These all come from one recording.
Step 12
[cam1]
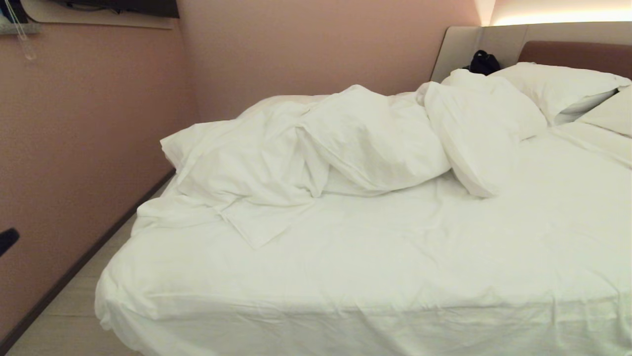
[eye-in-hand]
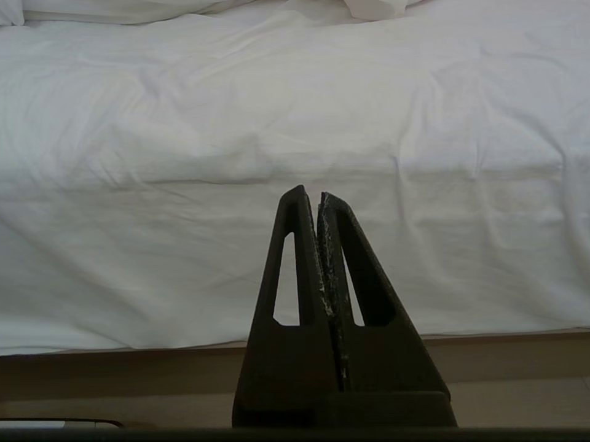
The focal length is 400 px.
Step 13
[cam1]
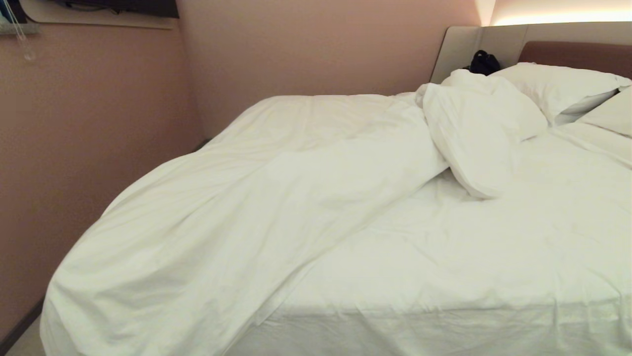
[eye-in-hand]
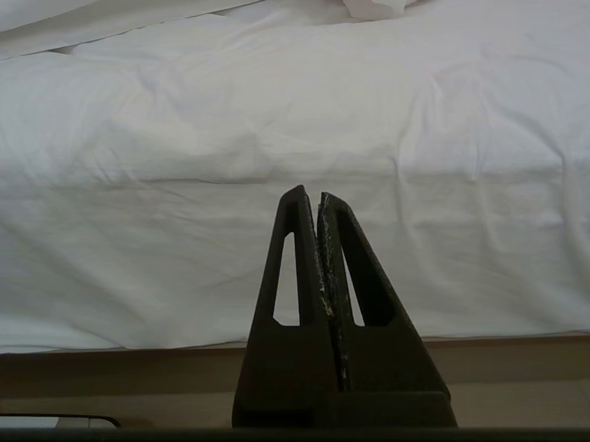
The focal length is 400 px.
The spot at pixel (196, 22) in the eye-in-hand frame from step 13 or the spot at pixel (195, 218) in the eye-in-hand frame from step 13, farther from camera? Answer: the spot at pixel (196, 22) in the eye-in-hand frame from step 13
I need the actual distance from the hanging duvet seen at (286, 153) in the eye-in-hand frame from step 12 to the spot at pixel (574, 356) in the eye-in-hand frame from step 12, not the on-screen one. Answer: 73.7 cm
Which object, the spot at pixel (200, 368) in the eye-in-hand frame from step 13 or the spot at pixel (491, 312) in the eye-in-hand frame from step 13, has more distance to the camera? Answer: the spot at pixel (200, 368) in the eye-in-hand frame from step 13
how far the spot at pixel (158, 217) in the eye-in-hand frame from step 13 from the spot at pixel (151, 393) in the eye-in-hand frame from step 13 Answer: 52.1 cm
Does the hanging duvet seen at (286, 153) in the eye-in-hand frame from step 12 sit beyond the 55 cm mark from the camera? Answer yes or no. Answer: no
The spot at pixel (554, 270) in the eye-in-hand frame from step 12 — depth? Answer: 41.0 cm
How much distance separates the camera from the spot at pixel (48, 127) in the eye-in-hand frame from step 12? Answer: 35.1 cm
